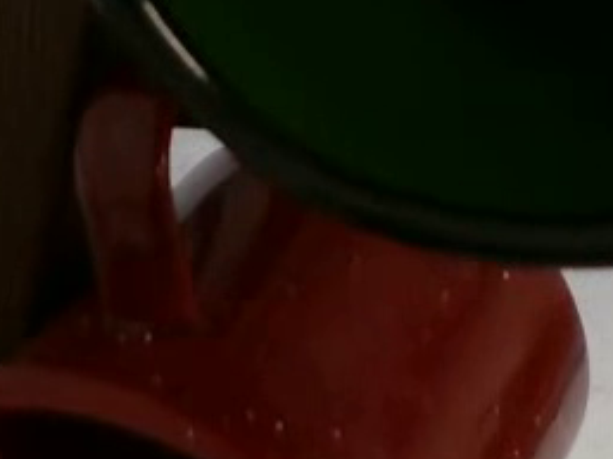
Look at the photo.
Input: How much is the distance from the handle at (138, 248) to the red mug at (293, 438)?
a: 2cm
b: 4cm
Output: b: 4cm
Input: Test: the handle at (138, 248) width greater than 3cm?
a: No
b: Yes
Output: a: No
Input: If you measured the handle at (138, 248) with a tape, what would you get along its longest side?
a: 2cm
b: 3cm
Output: b: 3cm
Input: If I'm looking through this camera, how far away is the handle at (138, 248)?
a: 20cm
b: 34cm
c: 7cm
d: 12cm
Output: a: 20cm
